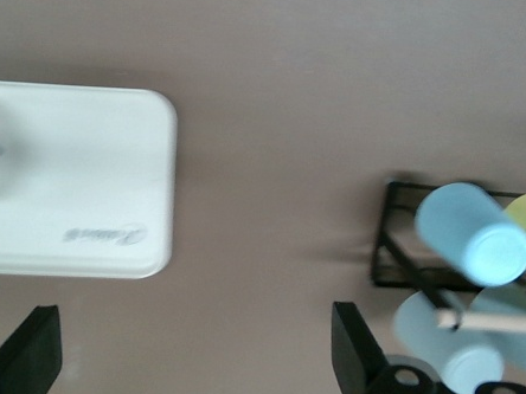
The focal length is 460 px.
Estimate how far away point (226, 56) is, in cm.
48.8
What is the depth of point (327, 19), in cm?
48.6
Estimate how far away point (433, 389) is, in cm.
10.0
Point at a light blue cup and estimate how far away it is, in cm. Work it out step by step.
Location: (462, 223)
Edge pixels: (429, 194), (520, 275)
Size in the image = sqrt((520 - 429)^2 + (275 - 194)^2) = 122 px
Physical size ≈ 10.6 cm
Depth = focal length * physical size / size in the image = 460 * 10.6 / 122 = 40.0 cm
